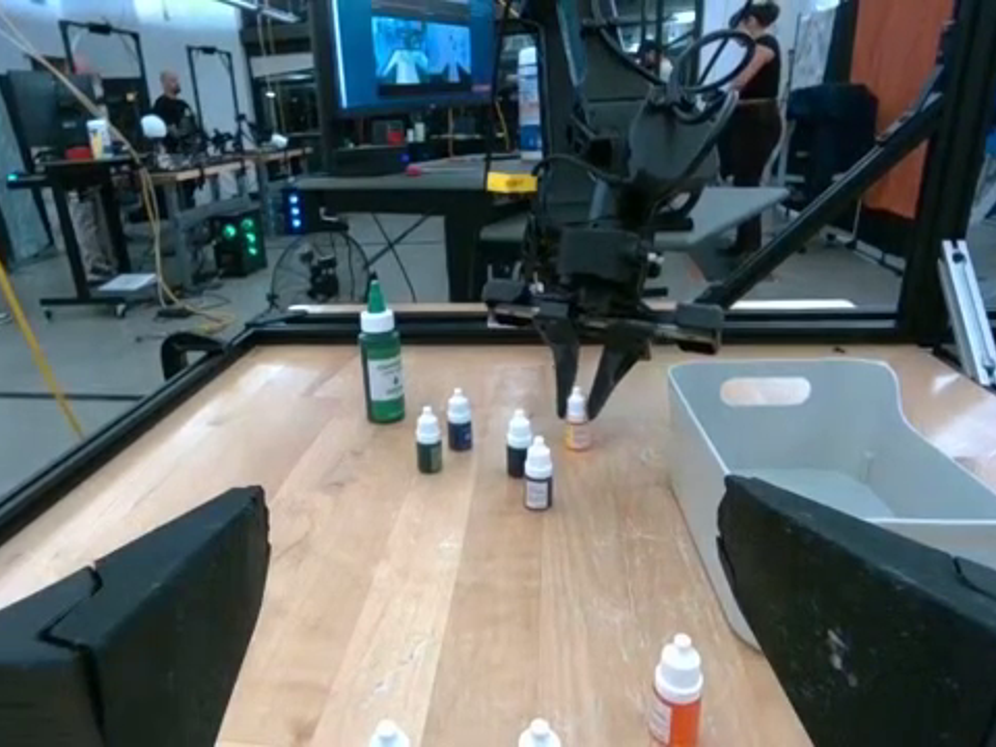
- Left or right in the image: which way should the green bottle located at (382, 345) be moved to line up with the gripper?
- right
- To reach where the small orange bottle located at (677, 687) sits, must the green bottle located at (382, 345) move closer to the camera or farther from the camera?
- closer
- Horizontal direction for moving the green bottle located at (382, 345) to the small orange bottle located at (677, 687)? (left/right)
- right
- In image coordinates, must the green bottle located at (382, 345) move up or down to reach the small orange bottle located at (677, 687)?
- down
